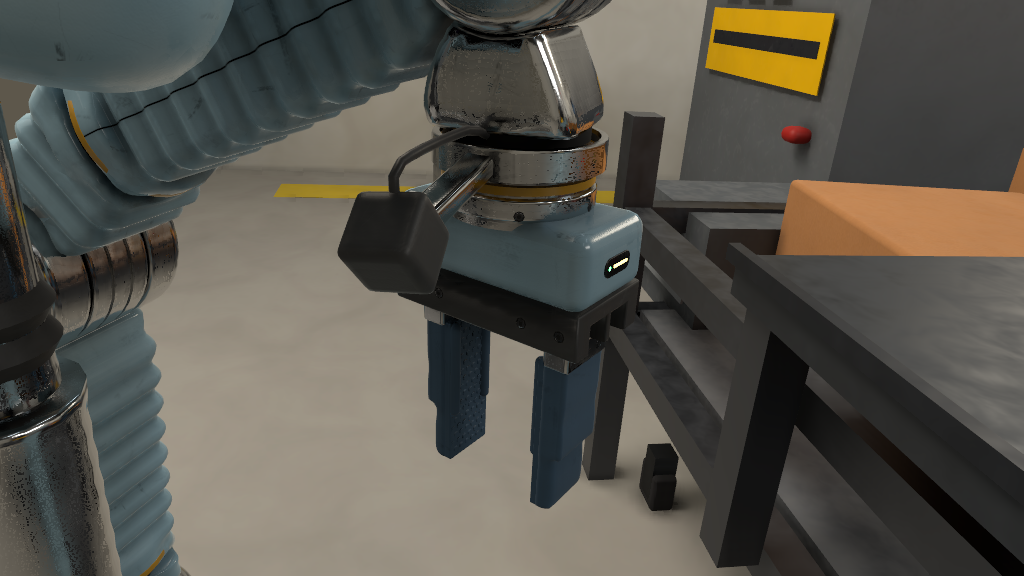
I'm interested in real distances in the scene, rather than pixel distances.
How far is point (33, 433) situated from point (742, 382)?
2.565 feet

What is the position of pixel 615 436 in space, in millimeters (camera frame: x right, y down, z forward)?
(268, 384, 1793)

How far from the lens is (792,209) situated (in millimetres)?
1445

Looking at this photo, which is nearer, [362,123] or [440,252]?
[440,252]

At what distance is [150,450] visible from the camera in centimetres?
46.0

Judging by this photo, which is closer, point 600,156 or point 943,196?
point 600,156

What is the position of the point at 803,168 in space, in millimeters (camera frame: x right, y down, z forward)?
(917, -376, 2180)

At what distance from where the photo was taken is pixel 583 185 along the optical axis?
26.2cm

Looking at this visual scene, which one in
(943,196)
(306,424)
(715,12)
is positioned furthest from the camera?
(715,12)

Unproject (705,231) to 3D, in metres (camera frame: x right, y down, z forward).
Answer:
(0.417, -0.122, 1.494)

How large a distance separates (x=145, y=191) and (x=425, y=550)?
4.616 feet

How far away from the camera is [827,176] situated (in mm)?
2057

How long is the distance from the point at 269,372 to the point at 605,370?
1.153 m

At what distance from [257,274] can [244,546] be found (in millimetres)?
1656

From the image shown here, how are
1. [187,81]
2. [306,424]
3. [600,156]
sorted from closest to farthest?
[600,156], [187,81], [306,424]

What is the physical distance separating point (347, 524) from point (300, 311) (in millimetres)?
1225

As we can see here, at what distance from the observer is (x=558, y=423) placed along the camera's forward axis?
0.949 ft

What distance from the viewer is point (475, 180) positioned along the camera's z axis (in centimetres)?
23.5

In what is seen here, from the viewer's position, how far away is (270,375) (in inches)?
87.85

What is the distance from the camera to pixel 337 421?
79.44 inches

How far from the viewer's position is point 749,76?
248.3cm

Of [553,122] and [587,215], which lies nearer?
[553,122]

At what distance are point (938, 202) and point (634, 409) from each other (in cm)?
108.8
